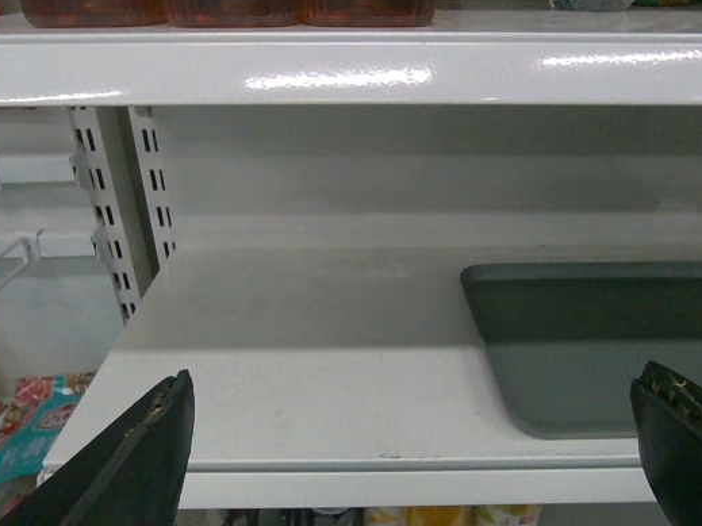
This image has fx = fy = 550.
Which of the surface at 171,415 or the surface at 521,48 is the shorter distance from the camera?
surface at 171,415
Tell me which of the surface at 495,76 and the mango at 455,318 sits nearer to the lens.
not in the image
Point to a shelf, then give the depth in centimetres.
310,352, 52 centimetres
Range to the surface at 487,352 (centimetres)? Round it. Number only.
51
